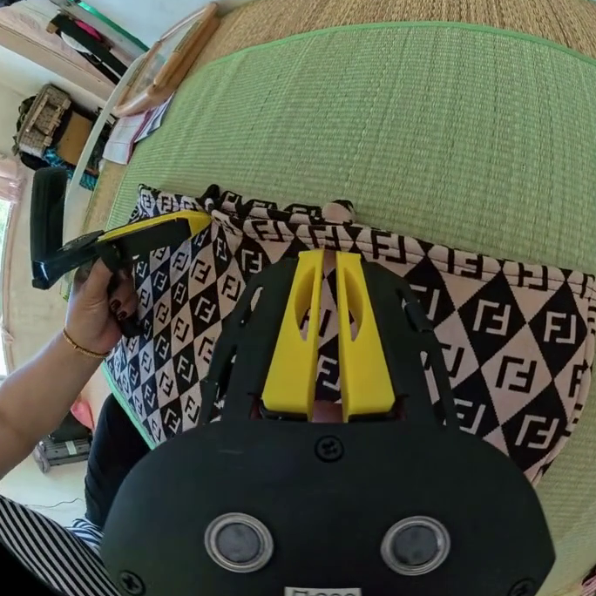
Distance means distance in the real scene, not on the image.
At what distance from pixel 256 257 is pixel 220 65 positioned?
48.1 cm

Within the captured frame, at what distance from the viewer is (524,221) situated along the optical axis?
5.41 inches

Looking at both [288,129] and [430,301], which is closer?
[430,301]

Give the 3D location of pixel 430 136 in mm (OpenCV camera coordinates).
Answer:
(124, -153, 176)

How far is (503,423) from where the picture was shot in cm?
12.2

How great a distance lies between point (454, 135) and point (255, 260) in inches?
9.12

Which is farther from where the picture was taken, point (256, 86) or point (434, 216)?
point (256, 86)

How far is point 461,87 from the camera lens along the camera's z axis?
152 mm

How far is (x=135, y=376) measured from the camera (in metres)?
0.337

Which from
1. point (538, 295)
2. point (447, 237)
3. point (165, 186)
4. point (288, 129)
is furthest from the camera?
point (165, 186)

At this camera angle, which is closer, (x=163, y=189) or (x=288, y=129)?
(x=288, y=129)

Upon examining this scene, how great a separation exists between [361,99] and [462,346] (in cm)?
27.3

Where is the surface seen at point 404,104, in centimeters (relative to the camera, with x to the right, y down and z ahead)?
(10.8, -20.1, 18.6)

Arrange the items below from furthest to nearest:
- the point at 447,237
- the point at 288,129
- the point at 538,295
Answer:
1. the point at 288,129
2. the point at 447,237
3. the point at 538,295

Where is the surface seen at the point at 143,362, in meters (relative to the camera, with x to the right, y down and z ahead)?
(-0.233, 0.102, 0.327)

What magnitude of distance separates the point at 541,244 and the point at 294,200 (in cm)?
24.7

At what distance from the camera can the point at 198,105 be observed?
37.6 cm

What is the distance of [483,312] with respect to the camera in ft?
0.466

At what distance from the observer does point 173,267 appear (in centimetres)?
31.5

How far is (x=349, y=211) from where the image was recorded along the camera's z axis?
20.3cm

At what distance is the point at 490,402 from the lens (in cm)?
13.2

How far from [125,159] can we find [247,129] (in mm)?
496

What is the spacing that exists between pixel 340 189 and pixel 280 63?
277 mm
